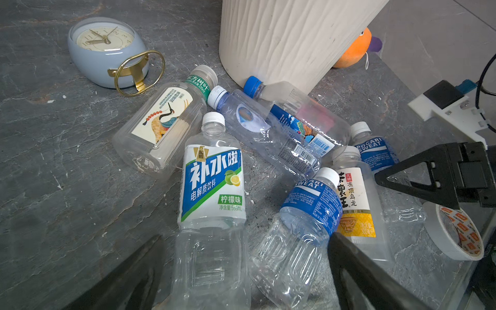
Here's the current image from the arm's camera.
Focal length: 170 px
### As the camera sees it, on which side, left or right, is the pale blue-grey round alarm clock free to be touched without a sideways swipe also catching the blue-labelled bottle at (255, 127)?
left

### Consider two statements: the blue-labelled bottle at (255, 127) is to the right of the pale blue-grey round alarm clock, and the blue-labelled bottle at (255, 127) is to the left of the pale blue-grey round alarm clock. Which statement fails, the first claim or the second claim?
the second claim

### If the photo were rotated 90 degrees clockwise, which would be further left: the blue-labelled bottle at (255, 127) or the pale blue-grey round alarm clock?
the blue-labelled bottle

